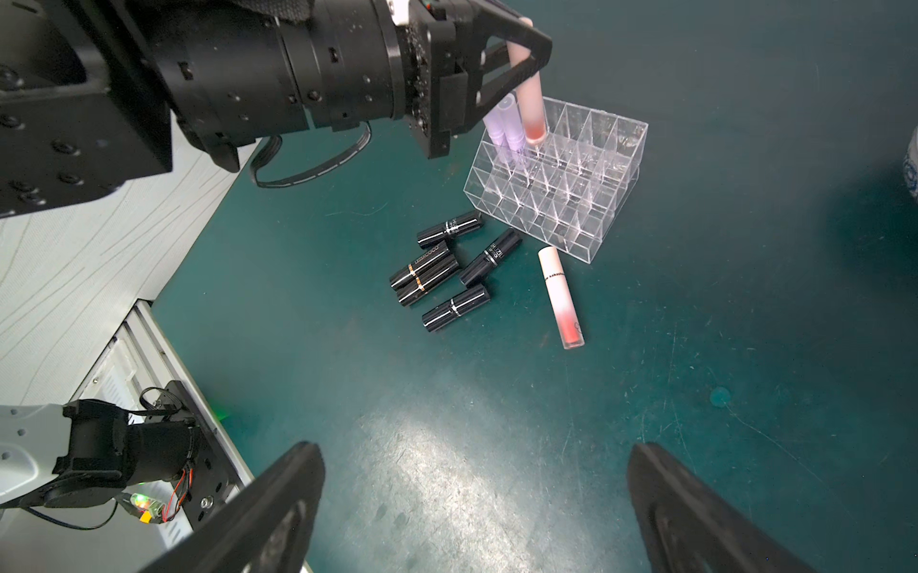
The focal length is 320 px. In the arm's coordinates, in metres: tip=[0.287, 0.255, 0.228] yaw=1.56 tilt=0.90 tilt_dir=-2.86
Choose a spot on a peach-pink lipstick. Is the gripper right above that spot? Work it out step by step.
Peach-pink lipstick: at (531, 104)
Spot straight below the gripper: (553, 435)
Gap right in the picture ~ 0.016 m, ignoring height (the point only appears left of the landing spot because of the viewpoint)
Gap up in the picture ~ 0.224 m
Picture right, in the arm's axes = (cos(yaw), sin(yaw)) = (cos(1.56), sin(1.56)) = (0.011, 1.000)
Picture up, in the arm's axes = (-sin(yaw), cos(yaw)) = (-1.000, 0.011)
Move = gap right * picture right + gap up * picture up = 0.016 * (0.011, 1.000) + 0.224 * (-1.000, 0.011) = (-0.224, 0.018) m
Goal = tip + move = (0.287, 0.255) + (-0.224, 0.018) = (0.063, 0.273) m
Length of the move = sqrt((-0.224)**2 + 0.018**2) = 0.225 m
Lined up (within 0.02 m)? 0.225 >= 0.02, so no
